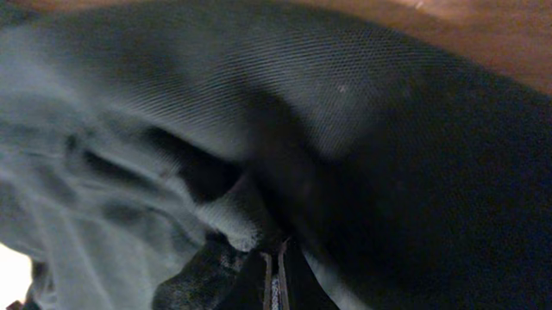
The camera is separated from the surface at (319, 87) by 95 mm.
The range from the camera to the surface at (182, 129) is 118 mm.
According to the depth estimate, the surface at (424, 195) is 99 mm from the camera.
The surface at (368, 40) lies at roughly 84 mm from the camera.
